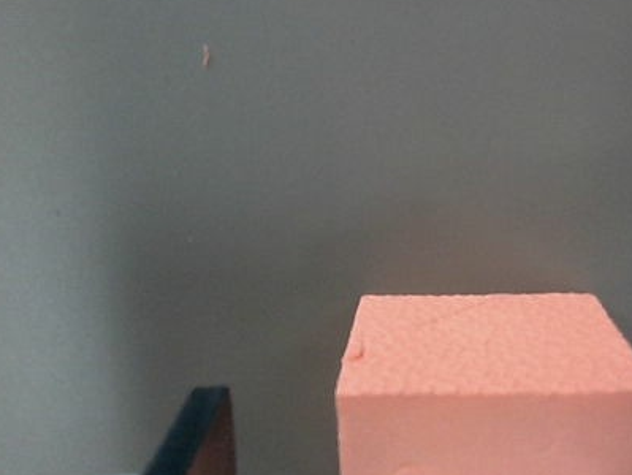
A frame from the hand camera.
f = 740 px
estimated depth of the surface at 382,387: 13.6 centimetres
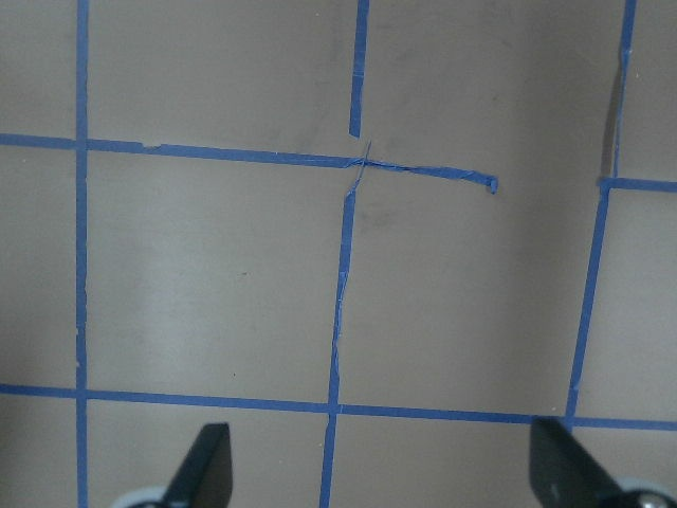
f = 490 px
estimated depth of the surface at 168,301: 46.3 centimetres
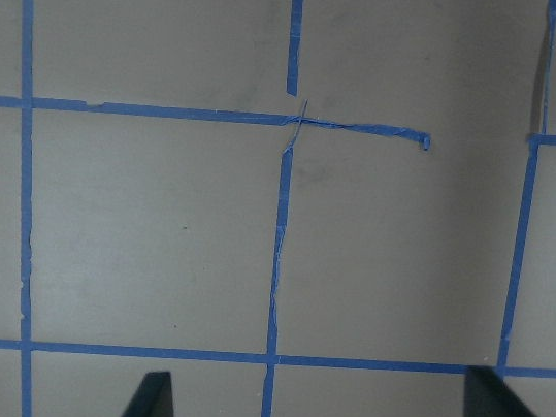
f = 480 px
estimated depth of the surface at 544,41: 44.6 centimetres
